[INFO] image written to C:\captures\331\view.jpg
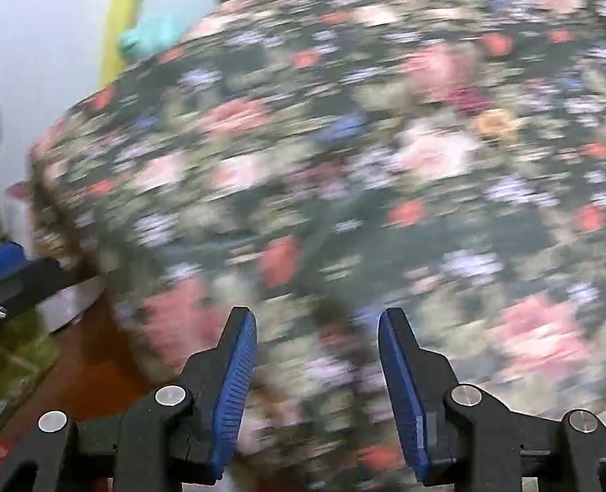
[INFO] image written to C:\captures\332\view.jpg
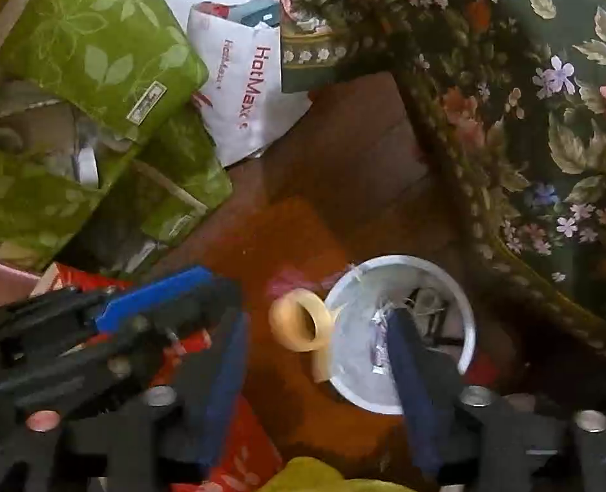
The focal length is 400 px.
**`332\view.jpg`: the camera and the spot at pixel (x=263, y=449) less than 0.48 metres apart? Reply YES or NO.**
NO

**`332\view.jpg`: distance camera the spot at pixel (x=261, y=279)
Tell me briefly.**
About 0.740 metres.

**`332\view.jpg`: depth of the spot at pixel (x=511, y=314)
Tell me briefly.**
Its depth is about 0.544 metres.

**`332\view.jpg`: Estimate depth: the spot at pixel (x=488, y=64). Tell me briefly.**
It's about 0.205 metres away.

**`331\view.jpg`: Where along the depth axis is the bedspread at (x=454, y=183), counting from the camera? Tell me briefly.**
That's 0.241 metres.

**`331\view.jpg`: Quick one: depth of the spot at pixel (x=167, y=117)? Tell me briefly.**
Somewhere near 0.296 metres.

